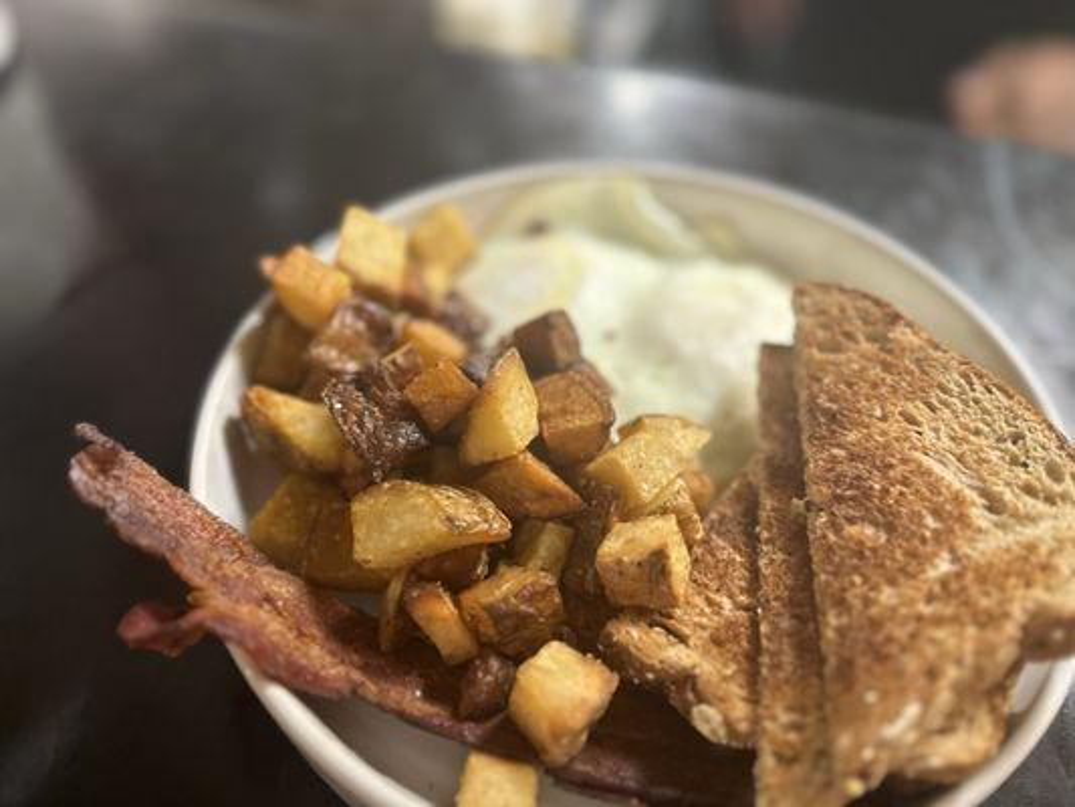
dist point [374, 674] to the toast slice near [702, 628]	9.3 cm.
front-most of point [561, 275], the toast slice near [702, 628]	The toast slice near [702, 628].
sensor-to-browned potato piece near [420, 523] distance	44.0 cm.
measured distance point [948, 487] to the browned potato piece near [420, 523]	15.0 cm.
